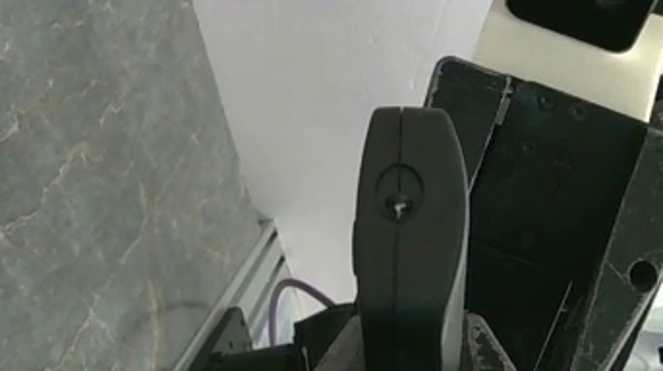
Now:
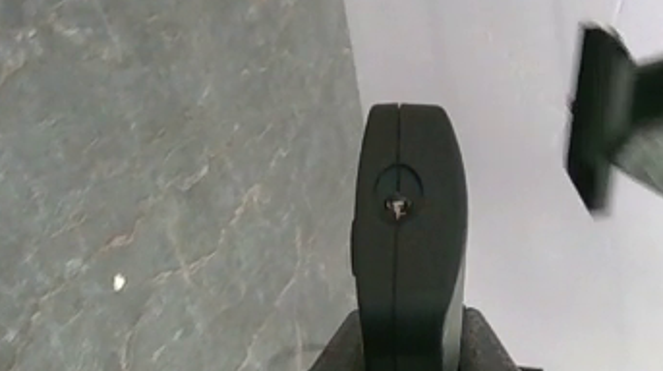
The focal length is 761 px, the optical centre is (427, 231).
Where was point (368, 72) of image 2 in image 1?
[211, 26]
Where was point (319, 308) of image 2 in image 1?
[176, 266]
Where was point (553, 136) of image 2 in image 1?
[410, 78]
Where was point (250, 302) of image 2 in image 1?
[87, 262]
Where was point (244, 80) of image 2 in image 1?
[56, 34]
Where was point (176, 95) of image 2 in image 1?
out of view
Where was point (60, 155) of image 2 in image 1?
out of view
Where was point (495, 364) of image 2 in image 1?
on the gripper
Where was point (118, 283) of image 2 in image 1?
out of view
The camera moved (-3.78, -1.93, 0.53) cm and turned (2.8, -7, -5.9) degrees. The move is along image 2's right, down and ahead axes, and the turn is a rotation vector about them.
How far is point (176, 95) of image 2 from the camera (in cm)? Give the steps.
Match in image 1: out of view, so can't triangulate
Depth ≈ 37.7 cm
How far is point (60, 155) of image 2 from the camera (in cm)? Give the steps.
Match in image 1: out of view, so can't triangulate
Depth ≈ 28.3 cm
